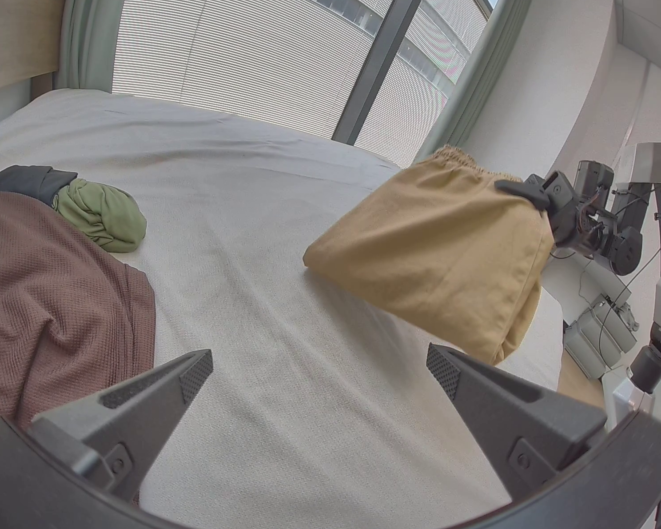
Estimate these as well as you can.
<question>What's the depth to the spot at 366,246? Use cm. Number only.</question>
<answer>26</answer>
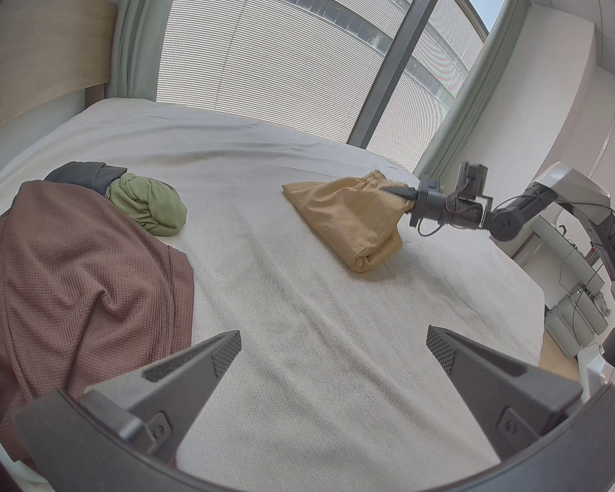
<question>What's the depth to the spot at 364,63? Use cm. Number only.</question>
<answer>101</answer>
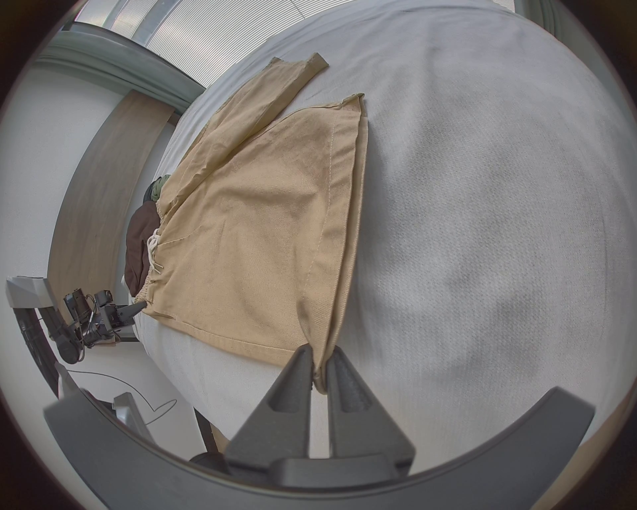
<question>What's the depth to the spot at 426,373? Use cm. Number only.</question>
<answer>8</answer>
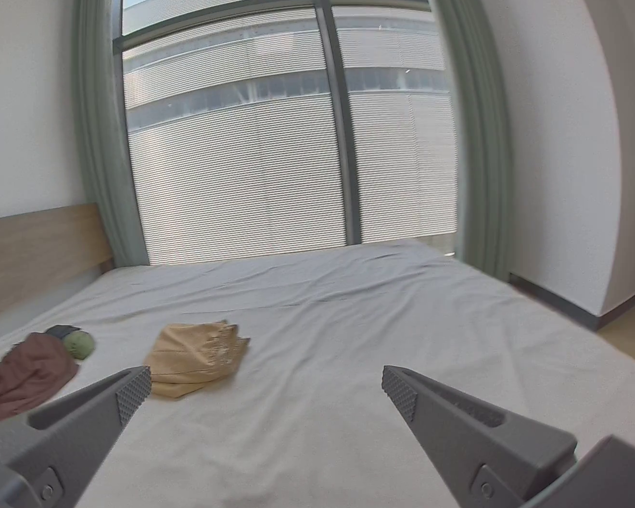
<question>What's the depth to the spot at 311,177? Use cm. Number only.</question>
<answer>155</answer>
